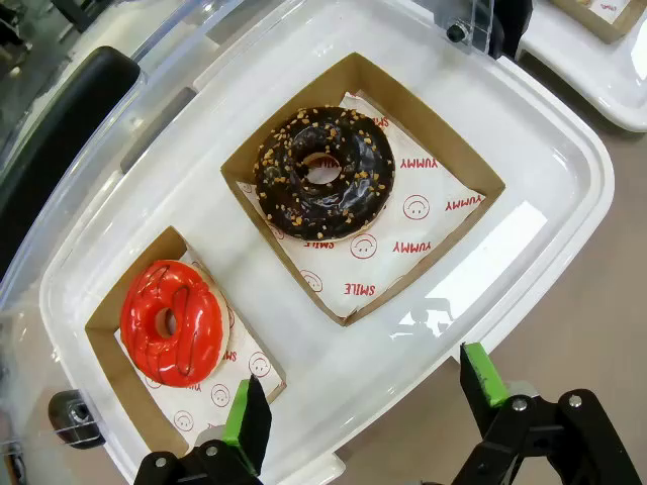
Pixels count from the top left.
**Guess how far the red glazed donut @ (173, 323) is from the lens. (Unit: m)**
0.252 metres

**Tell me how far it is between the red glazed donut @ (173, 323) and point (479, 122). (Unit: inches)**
10.3 inches

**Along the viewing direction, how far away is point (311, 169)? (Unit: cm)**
23.7 centimetres

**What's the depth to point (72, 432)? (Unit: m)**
0.228 metres

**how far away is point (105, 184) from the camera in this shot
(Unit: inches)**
11.9 inches

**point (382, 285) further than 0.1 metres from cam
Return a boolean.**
true

